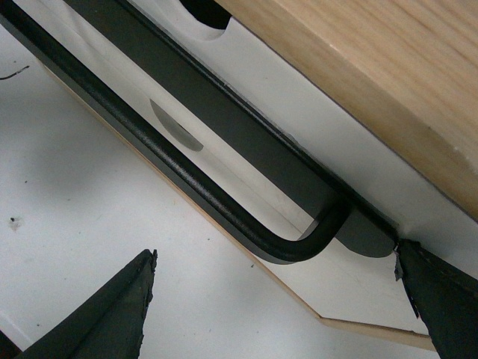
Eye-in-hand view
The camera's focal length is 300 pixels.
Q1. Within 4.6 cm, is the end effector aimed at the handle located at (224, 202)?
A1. yes

